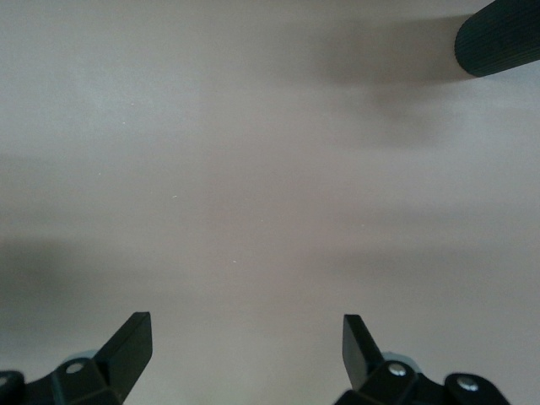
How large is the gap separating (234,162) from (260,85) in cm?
13.0

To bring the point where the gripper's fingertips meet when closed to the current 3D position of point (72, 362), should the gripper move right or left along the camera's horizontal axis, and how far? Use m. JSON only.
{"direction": "left", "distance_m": 0.060}

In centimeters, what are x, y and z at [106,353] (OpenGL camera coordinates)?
(-5.9, -5.4, -11.6)

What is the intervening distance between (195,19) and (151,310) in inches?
19.58

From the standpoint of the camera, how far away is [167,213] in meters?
0.558

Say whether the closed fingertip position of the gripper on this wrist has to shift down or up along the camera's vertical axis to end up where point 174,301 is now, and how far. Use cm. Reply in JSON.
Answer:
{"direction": "down", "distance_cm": 11.7}

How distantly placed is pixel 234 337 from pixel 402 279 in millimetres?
325

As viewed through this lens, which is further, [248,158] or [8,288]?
[8,288]

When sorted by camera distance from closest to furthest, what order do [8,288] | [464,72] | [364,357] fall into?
[364,357], [464,72], [8,288]

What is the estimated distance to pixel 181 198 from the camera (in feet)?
1.816

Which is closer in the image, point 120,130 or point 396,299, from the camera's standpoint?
point 120,130

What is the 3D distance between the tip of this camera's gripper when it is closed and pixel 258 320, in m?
0.458

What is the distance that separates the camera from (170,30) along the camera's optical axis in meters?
0.504

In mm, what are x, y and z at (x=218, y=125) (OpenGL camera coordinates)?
(-86, 128, -531)

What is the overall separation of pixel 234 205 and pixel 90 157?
0.252 metres

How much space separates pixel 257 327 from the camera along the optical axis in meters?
0.598

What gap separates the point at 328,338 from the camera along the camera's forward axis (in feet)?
1.976

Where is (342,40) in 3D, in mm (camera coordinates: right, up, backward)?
(111, 256, -507)

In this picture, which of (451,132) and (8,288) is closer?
(451,132)

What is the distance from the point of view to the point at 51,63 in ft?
1.684

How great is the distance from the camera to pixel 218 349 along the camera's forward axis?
23.88 inches

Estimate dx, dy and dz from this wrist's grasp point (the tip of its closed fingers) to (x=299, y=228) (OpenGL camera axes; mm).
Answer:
(59, 18, -399)

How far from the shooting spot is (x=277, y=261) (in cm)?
57.5

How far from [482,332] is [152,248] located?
0.621 meters

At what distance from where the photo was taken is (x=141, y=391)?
0.624 metres

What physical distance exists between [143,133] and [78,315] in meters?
0.357

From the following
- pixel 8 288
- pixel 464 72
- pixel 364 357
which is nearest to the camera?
pixel 364 357
